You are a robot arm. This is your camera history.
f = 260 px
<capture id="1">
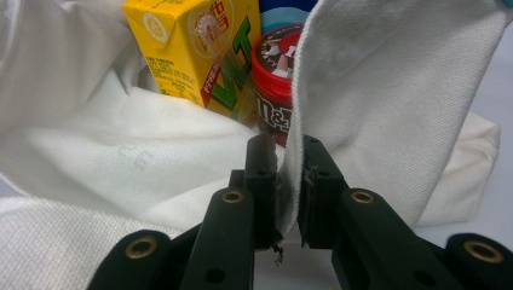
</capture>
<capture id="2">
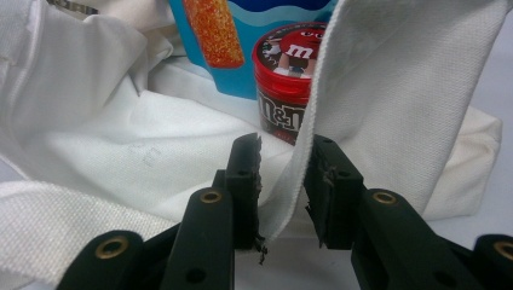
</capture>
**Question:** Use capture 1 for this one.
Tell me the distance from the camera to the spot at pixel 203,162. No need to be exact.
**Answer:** 13 centimetres.

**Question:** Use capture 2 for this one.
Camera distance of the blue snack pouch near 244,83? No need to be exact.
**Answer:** 23 centimetres.

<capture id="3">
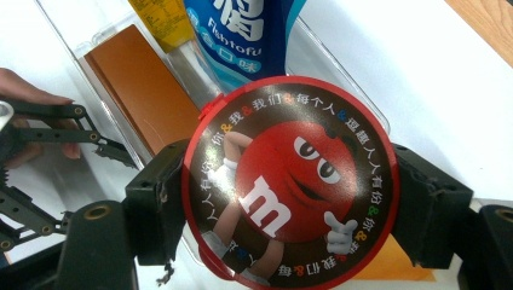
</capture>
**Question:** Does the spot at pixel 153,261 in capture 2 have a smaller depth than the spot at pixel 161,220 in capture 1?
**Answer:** Yep.

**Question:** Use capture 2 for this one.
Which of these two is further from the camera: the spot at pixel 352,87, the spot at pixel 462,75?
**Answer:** The spot at pixel 352,87.

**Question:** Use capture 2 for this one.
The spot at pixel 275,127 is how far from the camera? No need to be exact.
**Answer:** 17 centimetres.

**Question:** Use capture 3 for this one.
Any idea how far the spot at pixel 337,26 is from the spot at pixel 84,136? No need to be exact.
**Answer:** 26 centimetres.

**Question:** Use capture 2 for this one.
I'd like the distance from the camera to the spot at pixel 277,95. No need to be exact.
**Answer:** 15 centimetres.

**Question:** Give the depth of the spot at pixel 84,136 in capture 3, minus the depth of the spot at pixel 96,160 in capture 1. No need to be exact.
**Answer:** 6 centimetres.

